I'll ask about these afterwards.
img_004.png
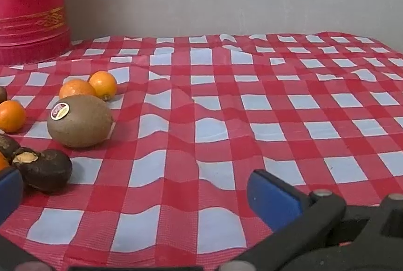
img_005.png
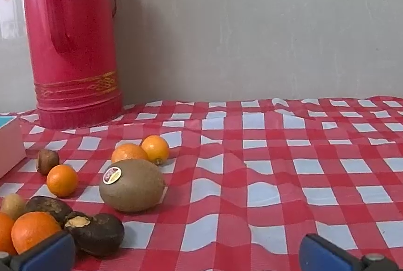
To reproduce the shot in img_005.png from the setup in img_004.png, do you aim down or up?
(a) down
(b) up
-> b
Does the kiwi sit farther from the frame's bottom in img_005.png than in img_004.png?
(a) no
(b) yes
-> a
